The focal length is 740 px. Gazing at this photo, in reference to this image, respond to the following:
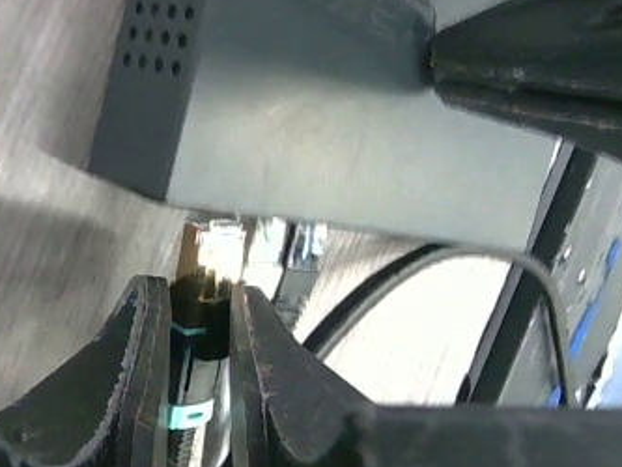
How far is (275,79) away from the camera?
0.140 metres

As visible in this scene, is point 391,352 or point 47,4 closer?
point 47,4

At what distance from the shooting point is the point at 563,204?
0.347 metres

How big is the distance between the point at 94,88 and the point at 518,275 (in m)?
0.249

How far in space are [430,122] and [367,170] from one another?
26mm

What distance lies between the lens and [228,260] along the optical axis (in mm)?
138

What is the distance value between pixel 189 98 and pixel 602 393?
0.386 meters

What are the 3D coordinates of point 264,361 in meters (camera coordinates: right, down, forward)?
(-0.006, 0.017, 0.099)

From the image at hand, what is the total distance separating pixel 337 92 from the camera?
0.509 feet

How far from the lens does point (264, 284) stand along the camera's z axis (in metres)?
0.169

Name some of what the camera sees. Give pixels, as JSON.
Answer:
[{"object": "cyan band", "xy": [191, 415]}]

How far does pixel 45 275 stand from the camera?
141 mm

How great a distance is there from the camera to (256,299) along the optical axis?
130 millimetres

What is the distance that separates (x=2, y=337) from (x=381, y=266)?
0.422 ft

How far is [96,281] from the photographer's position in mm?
151

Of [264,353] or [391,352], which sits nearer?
[264,353]

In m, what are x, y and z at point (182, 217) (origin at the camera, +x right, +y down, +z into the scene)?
(-0.029, -0.004, 0.165)
